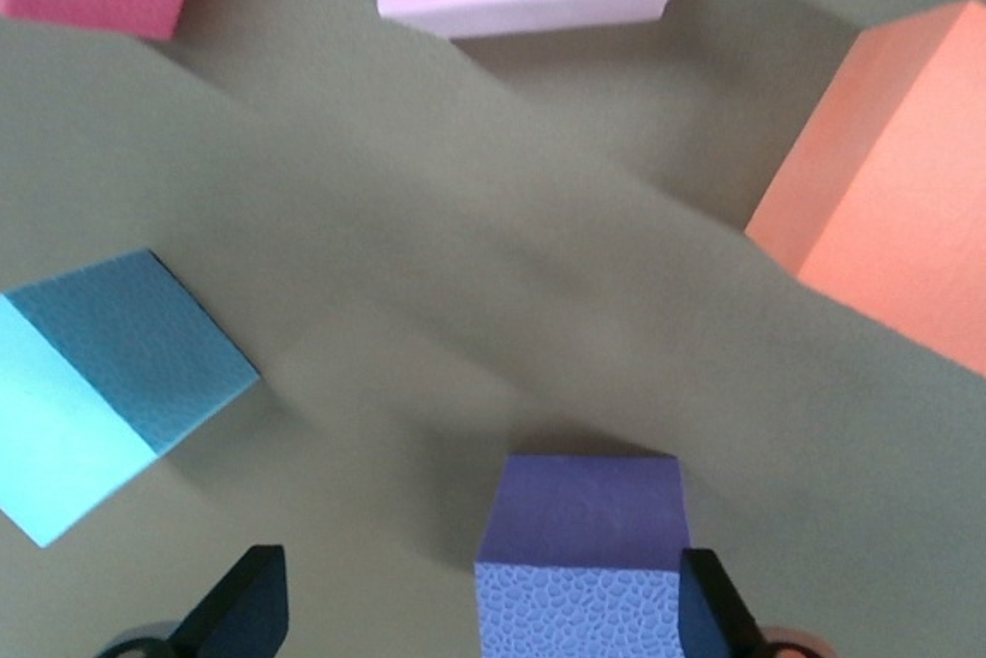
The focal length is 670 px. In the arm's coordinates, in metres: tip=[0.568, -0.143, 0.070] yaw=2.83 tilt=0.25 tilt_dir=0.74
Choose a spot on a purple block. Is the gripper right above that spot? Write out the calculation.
Purple block: pixel (583, 600)
Where the gripper would land: (521, 444)
Gap right in the image ≈ 0.024 m
Gap up in the image ≈ -0.015 m
Image right, in the arm's axes = (cos(yaw), sin(yaw)) = (cos(2.83), sin(2.83)) = (-0.952, 0.307)
Image up, in the arm's axes = (-sin(yaw), cos(yaw)) = (-0.307, -0.952)
Move = gap right * image right + gap up * image up = 0.024 * (-0.952, 0.307) + (-0.015) * (-0.307, -0.952) = (-0.018, 0.022) m
Goal = tip + move = (0.568, -0.143) + (-0.018, 0.022) = (0.550, -0.121) m
Length of the move = sqrt((-0.018)^2 + 0.022^2) = 0.028 m
Lined up (within 0.02 m)? 0.028 >= 0.02, so no
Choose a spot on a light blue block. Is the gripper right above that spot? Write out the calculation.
Light blue block: pixel (98, 387)
Where the gripper would land: (521, 444)
Gap right in the image ≈ -0.111 m
Gap up in the image ≈ 0.042 m
Image right, in the arm's axes = (cos(yaw), sin(yaw)) = (cos(2.83), sin(2.83)) = (-0.952, 0.307)
Image up, in the arm's axes = (-sin(yaw), cos(yaw)) = (-0.307, -0.952)
Move = gap right * image right + gap up * image up = -0.111 * (-0.952, 0.307) + 0.042 * (-0.307, -0.952) = (0.093, -0.074) m
Goal = tip + move = (0.568, -0.143) + (0.093, -0.074) = (0.661, -0.217) m
Length of the move = sqrt(0.093^2 + (-0.074)^2) = 0.119 m
Lined up (within 0.02 m)? 0.119 >= 0.02, so no
